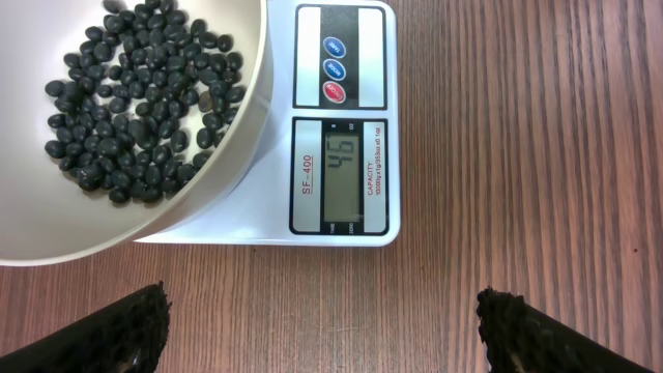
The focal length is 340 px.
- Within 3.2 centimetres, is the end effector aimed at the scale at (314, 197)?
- Yes
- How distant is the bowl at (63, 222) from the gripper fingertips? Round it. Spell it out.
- Fifteen centimetres
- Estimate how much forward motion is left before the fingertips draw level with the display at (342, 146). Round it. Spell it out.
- Twelve centimetres
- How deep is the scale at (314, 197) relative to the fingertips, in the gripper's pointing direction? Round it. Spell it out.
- Ten centimetres
